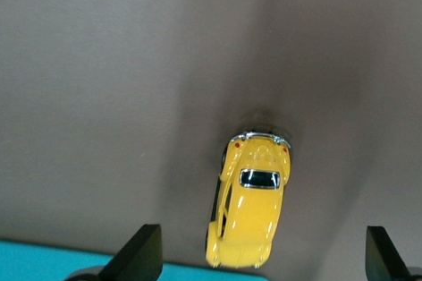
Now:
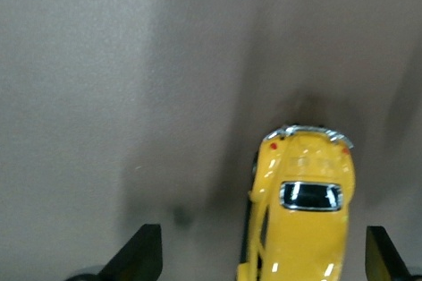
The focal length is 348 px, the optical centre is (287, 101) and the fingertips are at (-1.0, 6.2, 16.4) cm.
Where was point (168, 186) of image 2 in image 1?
[163, 167]
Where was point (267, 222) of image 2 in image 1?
[230, 195]
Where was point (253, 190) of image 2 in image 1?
[222, 173]
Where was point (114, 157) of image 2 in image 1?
[127, 147]
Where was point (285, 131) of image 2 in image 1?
[245, 135]
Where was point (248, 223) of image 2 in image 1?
[217, 194]
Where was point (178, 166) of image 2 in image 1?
[171, 154]
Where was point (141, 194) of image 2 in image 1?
[144, 172]
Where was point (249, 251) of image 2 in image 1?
[218, 213]
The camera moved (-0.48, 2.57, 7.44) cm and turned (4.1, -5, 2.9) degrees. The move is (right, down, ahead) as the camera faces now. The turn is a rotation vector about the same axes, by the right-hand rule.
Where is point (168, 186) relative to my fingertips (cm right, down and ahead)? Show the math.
Match in image 1: (163, 167)
Lens distortion: small
Corrected for the turn = (163, 167) rotated by (-4.1, 5, -2.9) degrees = (199, 197)
Shift in x = 199 - 168 = 31 px
Pixels from centre = 199 - 287 = -88 px
Depth = (focal length · move right - pixels from centre · move ahead) / shift = (348 · (-0.48) - (-88) · 7.44) / 31 = (-167.04 - (-654.72)) / 31 = 487.68 / 31 = 15.7 cm
Right of the camera = (x - centre x) · depth / focal length = (168 - 287) · 15.7 / 348 = -5.4 cm
Down from the camera = (y - centre y) · depth / focal length = (186 - 101) · 15.7 / 348 = 3.8 cm
Offset = (right, down, depth) - fingertips = (-5.4, 3.8, 15.7) - (-1.0, 6.2, 16.4) = (-4.4, -2.4, -0.7) cm
Between the fingers? no
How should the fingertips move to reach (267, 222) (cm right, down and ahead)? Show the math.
Match in image 1: (230, 195)
Lens distortion: small
Corrected for the turn = (230, 195) rotated by (-4.1, 5, -2.9) degrees = (265, 223)
Shift in x = 265 - 267 = -2 px, too small to triangulate
Depth ≈ 13.9 cm
Right of the camera = (x - centre x) · depth / focal length = (267 - 287) · 13.9 / 348 = -0.8 cm
Down from the camera = (y - centre y) · depth / focal length = (222 - 101) · 13.9 / 348 = 4.8 cm
Offset = (right, down, depth) - fingertips = (-0.8, 4.8, 13.9) - (-1.0, 6.2, 16.4) = (0.2, -1.4, -2.5) cm
Between the fingers? maybe
